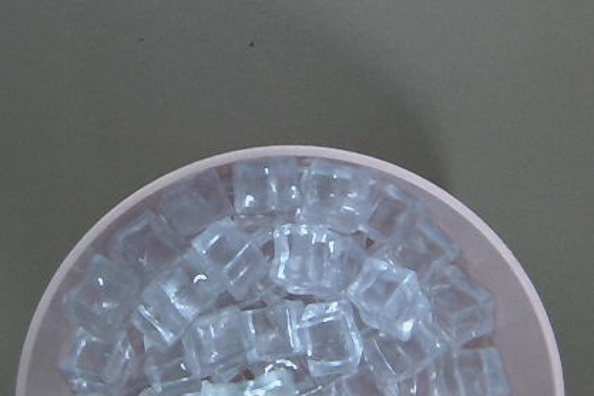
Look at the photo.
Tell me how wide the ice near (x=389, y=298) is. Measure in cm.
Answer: around 3 cm
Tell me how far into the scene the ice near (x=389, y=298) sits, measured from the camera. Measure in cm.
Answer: around 26 cm
